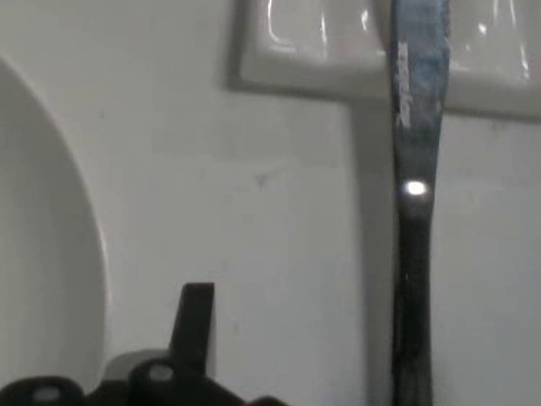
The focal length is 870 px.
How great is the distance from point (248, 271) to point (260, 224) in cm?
1.4

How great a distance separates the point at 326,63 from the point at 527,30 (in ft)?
0.20

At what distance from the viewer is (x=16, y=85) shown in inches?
8.97

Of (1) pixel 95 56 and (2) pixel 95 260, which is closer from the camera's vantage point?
(2) pixel 95 260

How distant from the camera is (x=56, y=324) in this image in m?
0.22

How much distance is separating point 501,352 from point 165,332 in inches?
3.80

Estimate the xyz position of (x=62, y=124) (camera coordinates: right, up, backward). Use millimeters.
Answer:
(-60, 23, -246)

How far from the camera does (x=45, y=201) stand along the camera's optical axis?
0.23 metres

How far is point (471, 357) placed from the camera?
0.25 m

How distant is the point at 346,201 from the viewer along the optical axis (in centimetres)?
25.6

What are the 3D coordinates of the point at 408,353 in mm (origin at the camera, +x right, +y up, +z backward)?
(38, -41, -242)

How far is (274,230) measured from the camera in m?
0.25

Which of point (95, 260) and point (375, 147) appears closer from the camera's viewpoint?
point (95, 260)

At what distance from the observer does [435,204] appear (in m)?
0.26

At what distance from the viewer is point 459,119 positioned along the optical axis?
0.878ft

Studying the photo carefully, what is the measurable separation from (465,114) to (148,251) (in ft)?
0.35

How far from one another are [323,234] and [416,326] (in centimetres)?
3.7

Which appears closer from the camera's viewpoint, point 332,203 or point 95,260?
point 95,260

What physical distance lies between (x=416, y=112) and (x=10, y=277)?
0.12m

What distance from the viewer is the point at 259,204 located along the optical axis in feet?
0.82

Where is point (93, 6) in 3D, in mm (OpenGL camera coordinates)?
(-52, 59, -255)
